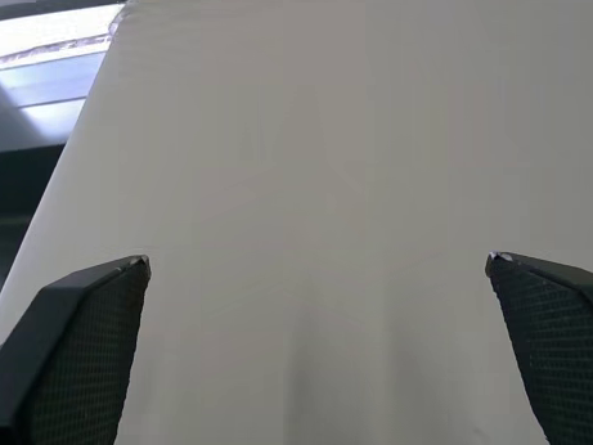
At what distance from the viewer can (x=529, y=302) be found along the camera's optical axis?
89 mm

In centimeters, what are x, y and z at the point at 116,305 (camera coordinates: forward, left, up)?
(8.3, 3.0, -1.4)

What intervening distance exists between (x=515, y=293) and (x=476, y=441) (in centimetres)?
6.5

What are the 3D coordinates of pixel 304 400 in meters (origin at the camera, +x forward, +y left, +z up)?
(0.162, -0.002, -0.058)

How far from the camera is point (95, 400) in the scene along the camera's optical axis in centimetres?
7.2

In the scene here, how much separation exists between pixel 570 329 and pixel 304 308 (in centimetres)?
11.3

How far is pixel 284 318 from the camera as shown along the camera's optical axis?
18.0cm

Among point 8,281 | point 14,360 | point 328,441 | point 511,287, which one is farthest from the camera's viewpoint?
point 8,281

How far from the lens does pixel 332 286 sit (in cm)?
18.4

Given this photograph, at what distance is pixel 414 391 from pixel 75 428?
0.370 feet

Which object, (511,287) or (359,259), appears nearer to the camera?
(511,287)

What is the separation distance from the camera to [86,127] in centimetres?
28.6

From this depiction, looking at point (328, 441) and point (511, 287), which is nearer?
point (511, 287)

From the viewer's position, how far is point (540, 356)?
0.09m

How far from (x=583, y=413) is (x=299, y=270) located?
12.4cm

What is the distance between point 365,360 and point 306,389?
21mm

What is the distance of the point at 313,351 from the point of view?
17.1cm

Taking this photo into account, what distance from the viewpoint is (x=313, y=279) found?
0.614 feet

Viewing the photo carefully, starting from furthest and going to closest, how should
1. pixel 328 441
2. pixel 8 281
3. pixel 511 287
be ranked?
pixel 8 281 → pixel 328 441 → pixel 511 287

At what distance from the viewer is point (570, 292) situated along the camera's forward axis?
0.249 ft

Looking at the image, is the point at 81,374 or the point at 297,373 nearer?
the point at 81,374

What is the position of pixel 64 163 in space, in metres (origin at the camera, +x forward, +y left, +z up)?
(0.273, 0.129, 0.032)
